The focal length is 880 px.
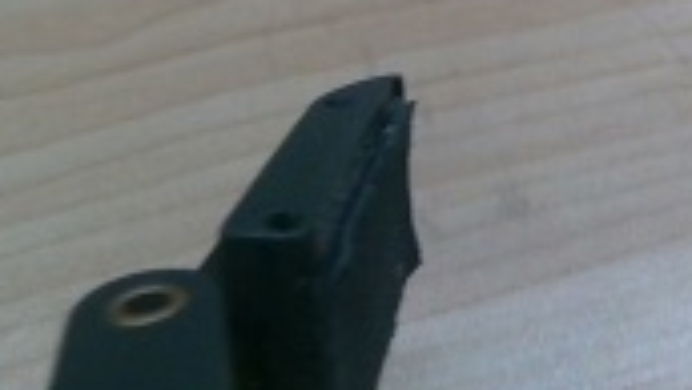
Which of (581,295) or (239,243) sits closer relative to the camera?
(239,243)

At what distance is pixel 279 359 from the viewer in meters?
0.075

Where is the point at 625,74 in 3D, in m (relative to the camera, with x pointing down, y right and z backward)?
(-0.024, 0.056, -0.170)

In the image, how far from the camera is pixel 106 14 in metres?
0.187

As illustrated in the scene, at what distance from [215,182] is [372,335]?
0.087 m

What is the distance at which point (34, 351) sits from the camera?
0.157 meters

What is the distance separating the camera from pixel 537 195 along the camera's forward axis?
0.160 meters

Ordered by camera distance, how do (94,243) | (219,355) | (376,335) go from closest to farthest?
(219,355), (376,335), (94,243)

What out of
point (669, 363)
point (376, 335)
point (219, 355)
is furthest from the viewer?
point (669, 363)

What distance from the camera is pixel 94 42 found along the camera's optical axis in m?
0.184

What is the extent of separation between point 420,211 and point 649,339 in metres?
0.046

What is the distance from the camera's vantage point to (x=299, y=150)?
3.42 inches

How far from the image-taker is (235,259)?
0.074 meters

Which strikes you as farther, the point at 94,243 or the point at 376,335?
the point at 94,243

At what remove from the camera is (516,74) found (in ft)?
0.565

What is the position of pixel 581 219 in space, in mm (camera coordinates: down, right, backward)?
(5, 43, -157)

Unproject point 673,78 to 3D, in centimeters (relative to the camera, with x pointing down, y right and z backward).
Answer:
(-2.3, 6.6, -16.8)

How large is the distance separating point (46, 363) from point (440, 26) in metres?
0.092

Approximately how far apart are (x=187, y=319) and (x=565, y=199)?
0.340ft

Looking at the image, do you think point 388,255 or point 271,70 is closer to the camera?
point 388,255

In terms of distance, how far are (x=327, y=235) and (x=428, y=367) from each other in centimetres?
8.0

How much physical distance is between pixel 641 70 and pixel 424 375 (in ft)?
0.246

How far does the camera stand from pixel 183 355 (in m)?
0.066
